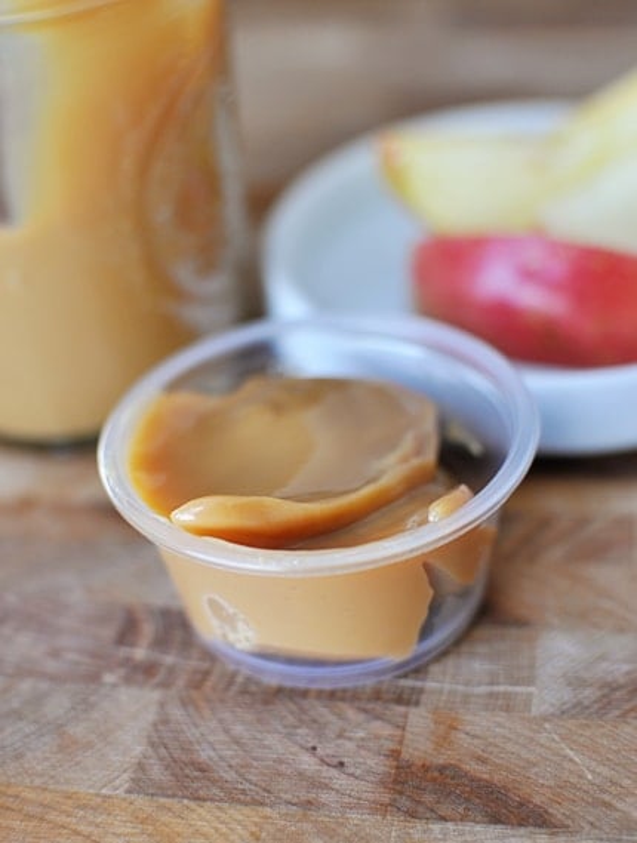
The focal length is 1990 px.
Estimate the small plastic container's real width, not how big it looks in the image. 2.6 inches
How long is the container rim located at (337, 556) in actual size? 2.8 inches
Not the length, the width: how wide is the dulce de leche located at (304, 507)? 2.2 inches
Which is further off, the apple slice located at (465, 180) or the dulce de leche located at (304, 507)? The apple slice
